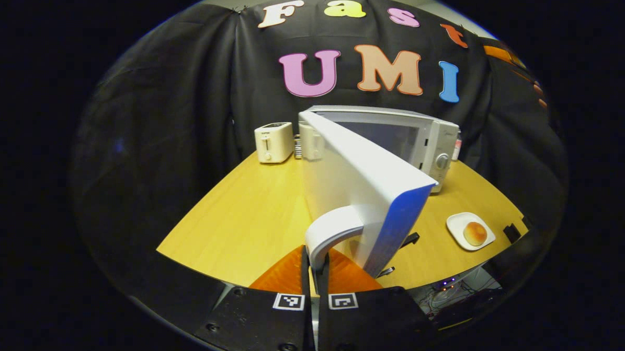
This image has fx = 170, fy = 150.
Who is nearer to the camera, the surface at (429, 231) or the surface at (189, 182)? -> The surface at (429, 231) is in front.
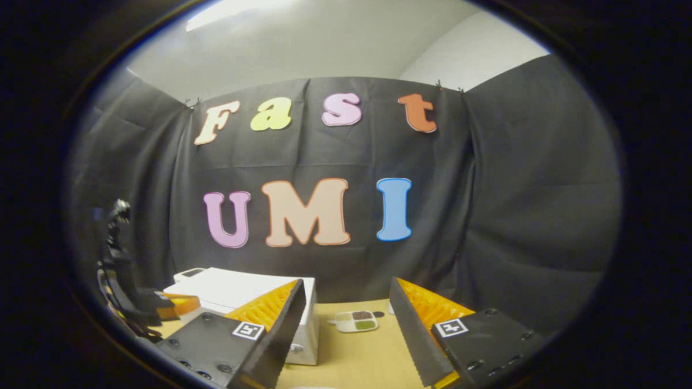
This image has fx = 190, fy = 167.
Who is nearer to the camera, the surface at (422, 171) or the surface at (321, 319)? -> The surface at (321, 319) is in front.
